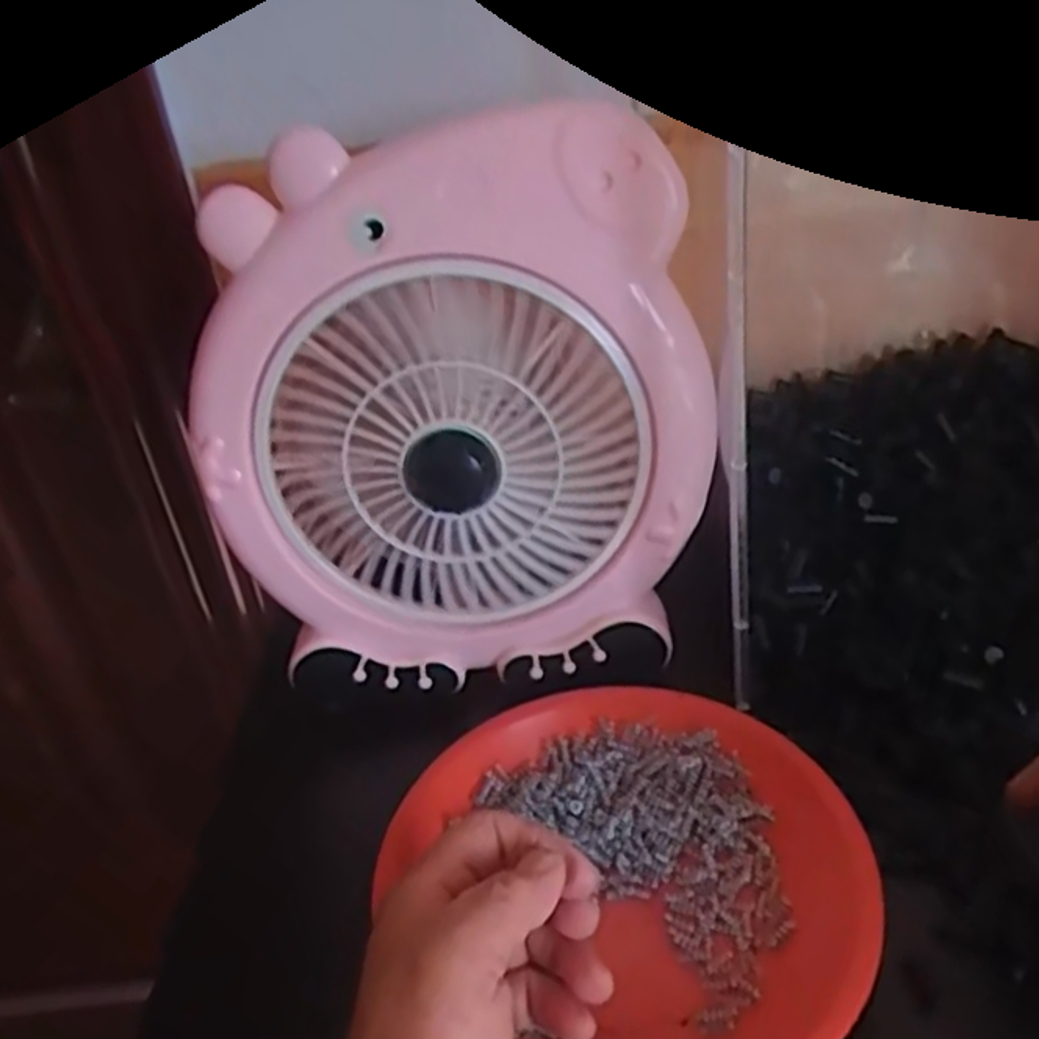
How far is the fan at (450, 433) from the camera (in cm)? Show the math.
Opposite edges: (450, 121), (454, 688)
Actual span ≈ 26.9 cm
Span in the image = √((454 - 450)² + (688 - 121)²) = 567 px
Focal length ≈ 940 px
Distance = focal length · actual span / span in the image = 940 · 26.9 / 567 = 44.6 cm
